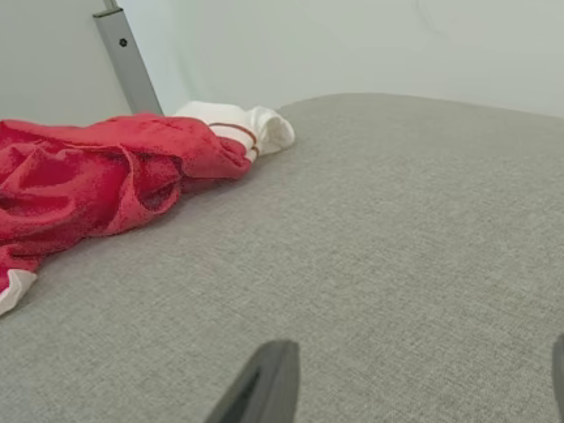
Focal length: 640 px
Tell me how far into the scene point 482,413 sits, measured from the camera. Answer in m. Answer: 0.173
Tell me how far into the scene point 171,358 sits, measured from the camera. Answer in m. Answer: 0.252
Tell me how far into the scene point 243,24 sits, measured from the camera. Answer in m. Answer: 0.947
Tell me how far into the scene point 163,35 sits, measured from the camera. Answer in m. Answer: 1.112
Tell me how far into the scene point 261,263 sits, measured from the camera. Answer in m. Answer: 0.297
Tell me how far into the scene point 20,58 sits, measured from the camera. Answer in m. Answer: 1.024
